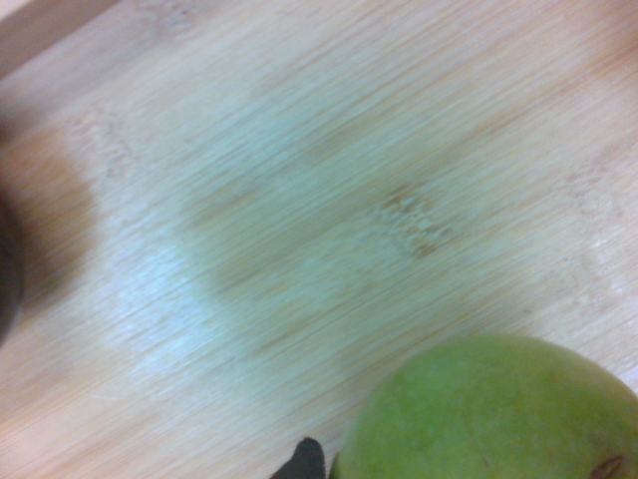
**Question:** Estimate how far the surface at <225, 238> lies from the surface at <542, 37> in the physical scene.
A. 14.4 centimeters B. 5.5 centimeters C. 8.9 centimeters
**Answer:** C

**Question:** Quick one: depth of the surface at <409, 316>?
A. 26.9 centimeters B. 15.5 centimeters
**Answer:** B

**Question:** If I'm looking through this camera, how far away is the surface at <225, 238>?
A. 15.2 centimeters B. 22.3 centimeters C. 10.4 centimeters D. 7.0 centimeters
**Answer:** A

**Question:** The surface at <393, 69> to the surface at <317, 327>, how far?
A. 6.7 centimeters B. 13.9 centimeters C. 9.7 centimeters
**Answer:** A

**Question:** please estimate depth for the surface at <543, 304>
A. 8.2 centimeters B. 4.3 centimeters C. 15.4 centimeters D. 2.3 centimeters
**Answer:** C

